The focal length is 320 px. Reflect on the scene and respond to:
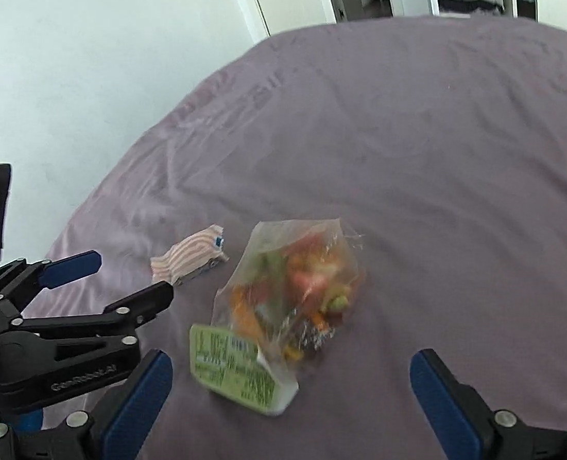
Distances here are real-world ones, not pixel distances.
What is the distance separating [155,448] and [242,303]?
119mm

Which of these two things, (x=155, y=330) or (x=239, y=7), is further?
(x=239, y=7)

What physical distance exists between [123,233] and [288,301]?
0.825ft

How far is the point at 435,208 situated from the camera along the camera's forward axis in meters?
0.23

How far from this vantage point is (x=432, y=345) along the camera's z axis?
16.4cm

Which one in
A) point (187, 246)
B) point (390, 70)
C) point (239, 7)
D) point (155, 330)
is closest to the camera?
point (155, 330)

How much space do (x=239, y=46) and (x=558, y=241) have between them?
1.94 m

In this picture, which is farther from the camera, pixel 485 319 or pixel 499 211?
pixel 499 211

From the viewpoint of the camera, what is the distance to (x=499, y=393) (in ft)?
0.43

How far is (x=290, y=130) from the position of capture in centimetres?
37.2

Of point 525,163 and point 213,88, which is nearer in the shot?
point 525,163

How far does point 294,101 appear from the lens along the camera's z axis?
1.429 ft

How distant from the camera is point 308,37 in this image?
0.75 m

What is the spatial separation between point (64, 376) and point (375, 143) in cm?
31.1

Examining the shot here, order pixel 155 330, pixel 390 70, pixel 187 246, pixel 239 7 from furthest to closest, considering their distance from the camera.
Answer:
pixel 239 7 > pixel 390 70 > pixel 187 246 > pixel 155 330

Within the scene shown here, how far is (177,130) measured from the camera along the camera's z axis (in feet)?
1.65

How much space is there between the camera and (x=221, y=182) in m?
0.33

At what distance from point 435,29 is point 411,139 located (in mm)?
533

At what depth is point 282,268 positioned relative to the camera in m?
0.17

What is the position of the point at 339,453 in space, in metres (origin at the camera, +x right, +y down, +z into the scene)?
(0.030, 0.118, 0.136)

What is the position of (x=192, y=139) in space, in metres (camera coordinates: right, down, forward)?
(-0.134, -0.137, 0.449)

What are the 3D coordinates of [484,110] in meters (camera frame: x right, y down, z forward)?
(0.234, -0.148, 0.304)

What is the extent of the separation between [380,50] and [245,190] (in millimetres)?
431
